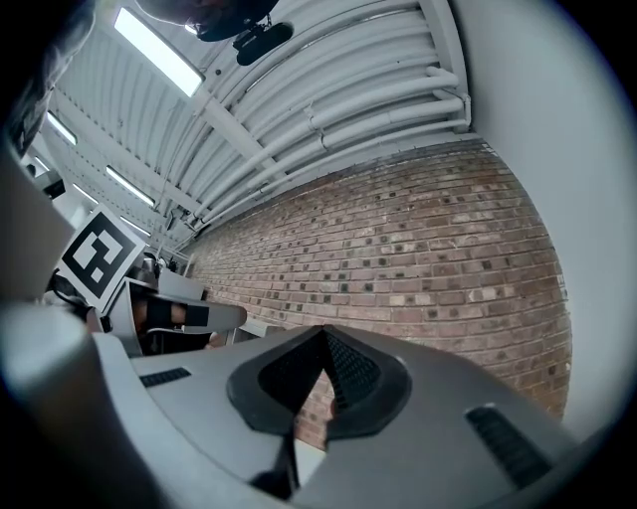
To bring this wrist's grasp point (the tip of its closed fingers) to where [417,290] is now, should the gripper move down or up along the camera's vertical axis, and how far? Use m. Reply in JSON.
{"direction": "down", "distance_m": 0.098}

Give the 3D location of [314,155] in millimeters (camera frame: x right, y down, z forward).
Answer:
(-69, -749, 1039)

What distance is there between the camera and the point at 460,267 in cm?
47.8

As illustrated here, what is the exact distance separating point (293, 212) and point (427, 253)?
98.9cm

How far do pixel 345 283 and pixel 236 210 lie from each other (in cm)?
183.2

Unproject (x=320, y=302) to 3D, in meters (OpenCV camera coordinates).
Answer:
(-0.010, 0.246, 0.723)

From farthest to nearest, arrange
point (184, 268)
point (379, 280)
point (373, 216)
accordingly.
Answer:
point (184, 268) > point (373, 216) > point (379, 280)

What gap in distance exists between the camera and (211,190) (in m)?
1.93

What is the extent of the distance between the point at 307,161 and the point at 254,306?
47.66 inches

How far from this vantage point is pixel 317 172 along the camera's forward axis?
48.34 inches

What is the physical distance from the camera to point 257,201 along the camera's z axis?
166.5 centimetres

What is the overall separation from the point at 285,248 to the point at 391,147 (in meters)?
1.10

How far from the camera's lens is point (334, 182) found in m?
1.11

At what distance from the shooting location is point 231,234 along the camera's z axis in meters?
1.70

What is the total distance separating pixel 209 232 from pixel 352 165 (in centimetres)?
268.3

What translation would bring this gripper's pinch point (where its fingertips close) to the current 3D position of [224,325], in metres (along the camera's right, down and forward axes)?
(-0.096, 0.023, 0.025)

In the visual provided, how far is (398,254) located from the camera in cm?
63.6

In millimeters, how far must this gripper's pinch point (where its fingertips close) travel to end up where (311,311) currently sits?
669

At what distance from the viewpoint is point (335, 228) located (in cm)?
88.8

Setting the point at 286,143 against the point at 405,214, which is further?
the point at 286,143

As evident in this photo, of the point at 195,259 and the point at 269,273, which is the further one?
the point at 195,259

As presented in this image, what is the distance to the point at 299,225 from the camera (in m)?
1.07

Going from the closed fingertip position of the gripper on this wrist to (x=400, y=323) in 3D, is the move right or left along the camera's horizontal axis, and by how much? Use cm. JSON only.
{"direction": "right", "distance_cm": 30.6}

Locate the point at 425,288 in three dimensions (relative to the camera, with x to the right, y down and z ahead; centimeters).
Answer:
(40.5, 14.2, 52.2)

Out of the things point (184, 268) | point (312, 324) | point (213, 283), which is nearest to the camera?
point (312, 324)

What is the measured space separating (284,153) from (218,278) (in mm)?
1399

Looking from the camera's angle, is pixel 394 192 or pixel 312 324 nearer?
pixel 312 324
